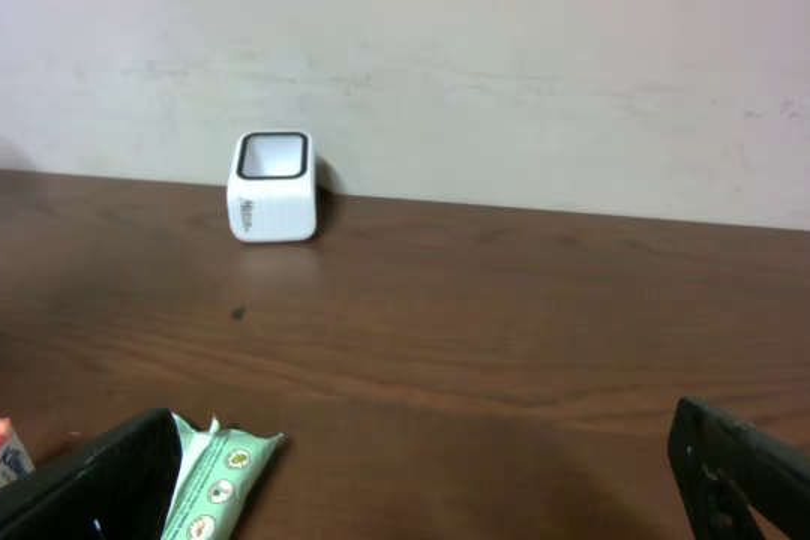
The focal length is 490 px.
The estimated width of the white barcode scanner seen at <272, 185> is 8.8 centimetres.
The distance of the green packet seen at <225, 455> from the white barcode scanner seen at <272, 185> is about 29.8 centimetres.
